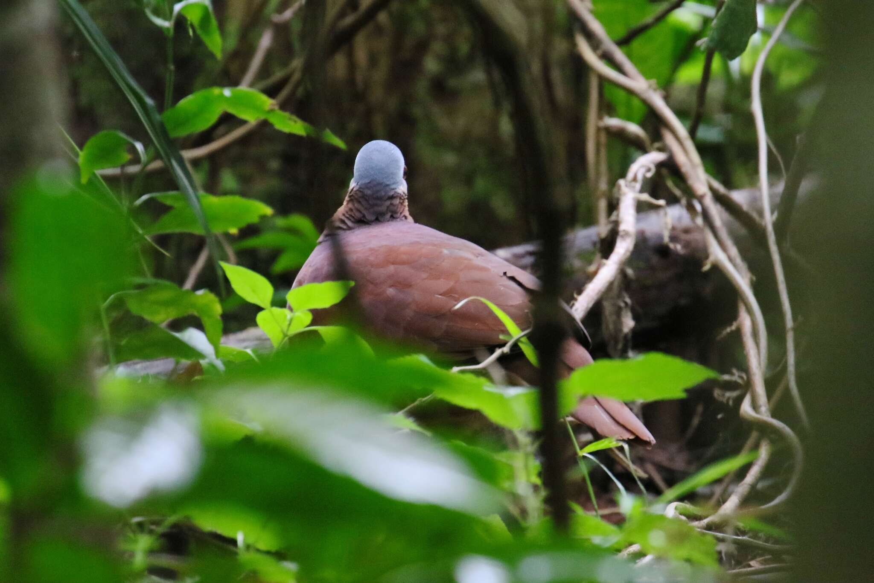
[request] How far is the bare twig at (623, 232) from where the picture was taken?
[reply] 94.7 cm or so.
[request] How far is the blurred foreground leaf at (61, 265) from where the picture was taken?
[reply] 44.8 cm or so.
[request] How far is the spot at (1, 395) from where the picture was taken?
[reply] 44.7 cm or so.
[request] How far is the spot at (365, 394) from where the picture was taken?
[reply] 45.6 cm or so.
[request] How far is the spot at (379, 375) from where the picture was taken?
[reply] 45.6 cm or so.
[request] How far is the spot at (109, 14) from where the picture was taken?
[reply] 130.8 cm or so.
